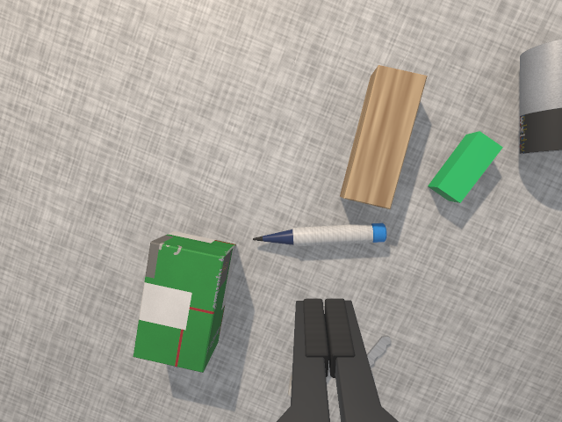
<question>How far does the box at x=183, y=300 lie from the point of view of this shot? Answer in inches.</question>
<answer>Approximately 7.8 inches.</answer>
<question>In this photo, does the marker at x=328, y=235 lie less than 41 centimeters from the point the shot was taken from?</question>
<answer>yes</answer>
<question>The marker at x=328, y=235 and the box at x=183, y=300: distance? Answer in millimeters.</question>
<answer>They're about 102 millimeters apart.</answer>
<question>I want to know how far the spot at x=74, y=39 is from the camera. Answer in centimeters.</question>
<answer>It's 22.2 centimeters away.</answer>
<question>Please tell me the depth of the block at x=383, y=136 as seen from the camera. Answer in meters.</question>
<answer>Somewhere near 0.194 meters.</answer>
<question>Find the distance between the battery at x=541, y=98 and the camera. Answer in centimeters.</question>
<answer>Estimated at 18.5 centimeters.</answer>
